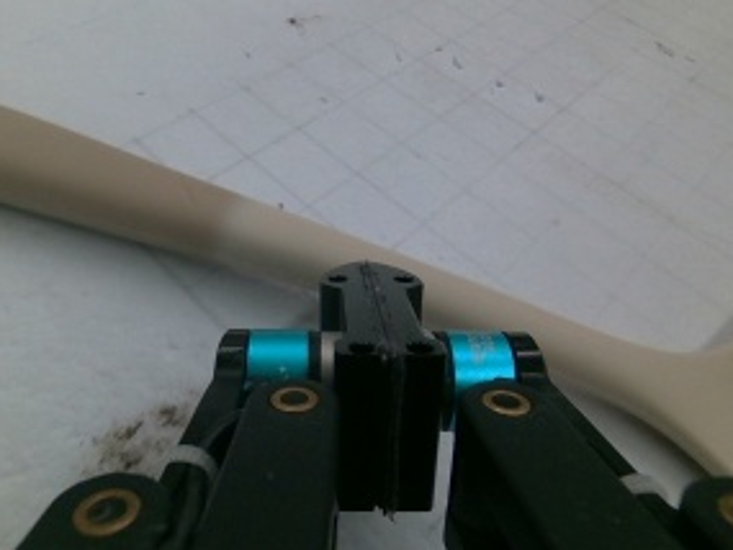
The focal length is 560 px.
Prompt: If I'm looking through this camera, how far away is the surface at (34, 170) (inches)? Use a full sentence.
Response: The surface at (34, 170) is at a depth of 4.1 inches.

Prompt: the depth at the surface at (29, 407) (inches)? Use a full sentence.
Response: The distance from the camera to the surface at (29, 407) is 3.7 inches.

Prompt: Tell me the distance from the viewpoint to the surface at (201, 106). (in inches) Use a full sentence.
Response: The surface at (201, 106) appears at a camera distance of 6.1 inches.

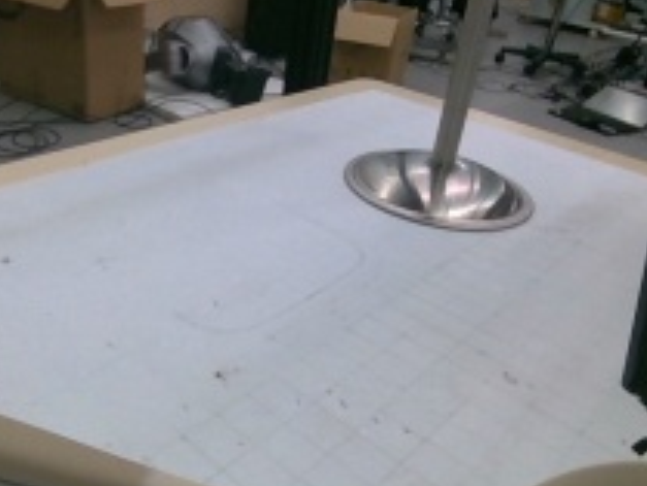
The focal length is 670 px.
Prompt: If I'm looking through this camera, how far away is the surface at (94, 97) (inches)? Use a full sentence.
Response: The surface at (94, 97) is at a depth of 86.3 inches.

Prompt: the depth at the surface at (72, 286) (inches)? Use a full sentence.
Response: The distance from the camera to the surface at (72, 286) is 14.1 inches.

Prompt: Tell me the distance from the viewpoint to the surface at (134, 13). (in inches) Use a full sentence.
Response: The surface at (134, 13) appears at a camera distance of 86.7 inches.

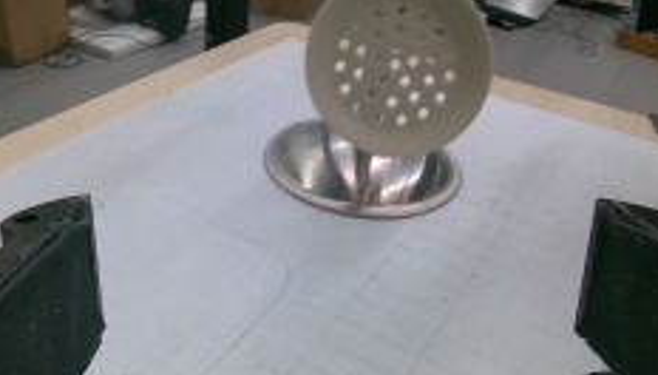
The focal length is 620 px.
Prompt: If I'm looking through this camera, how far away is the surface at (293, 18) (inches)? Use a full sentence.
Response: The surface at (293, 18) is at a depth of 107.0 inches.

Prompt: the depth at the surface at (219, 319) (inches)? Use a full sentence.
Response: The distance from the camera to the surface at (219, 319) is 12.5 inches.

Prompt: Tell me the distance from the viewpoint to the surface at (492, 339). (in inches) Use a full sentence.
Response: The surface at (492, 339) appears at a camera distance of 13.0 inches.

